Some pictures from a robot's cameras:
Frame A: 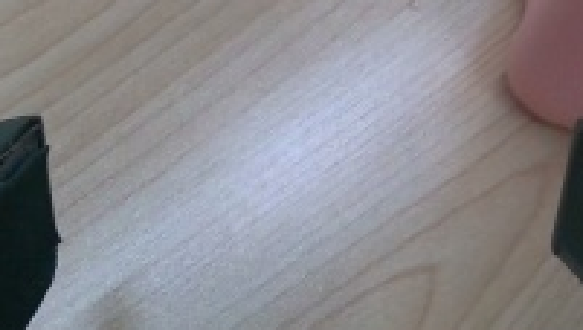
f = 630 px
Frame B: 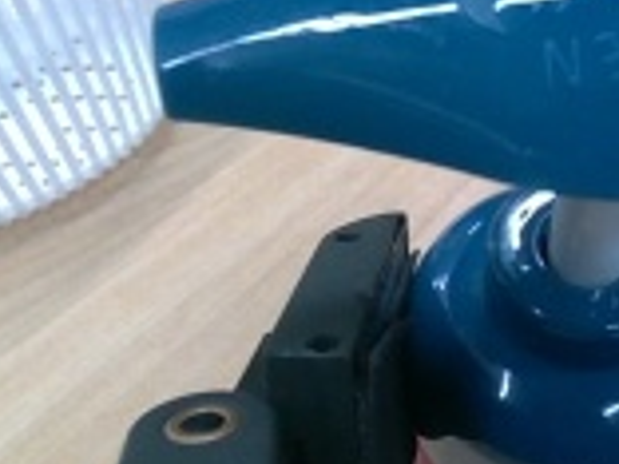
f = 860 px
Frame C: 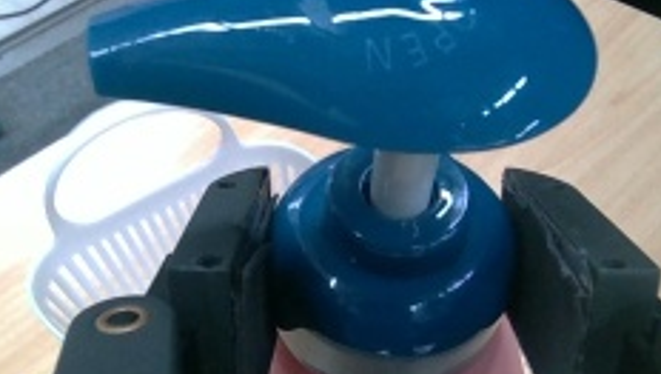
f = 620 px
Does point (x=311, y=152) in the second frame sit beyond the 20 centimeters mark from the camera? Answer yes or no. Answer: yes
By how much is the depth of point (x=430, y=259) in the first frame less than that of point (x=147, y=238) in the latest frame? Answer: 16.2 centimeters
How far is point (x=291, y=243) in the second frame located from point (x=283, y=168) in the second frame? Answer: roughly 3.4 centimeters
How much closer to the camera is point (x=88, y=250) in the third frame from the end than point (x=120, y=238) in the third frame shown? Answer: 15.9 centimeters
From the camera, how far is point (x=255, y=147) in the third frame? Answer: roughly 30.2 centimeters
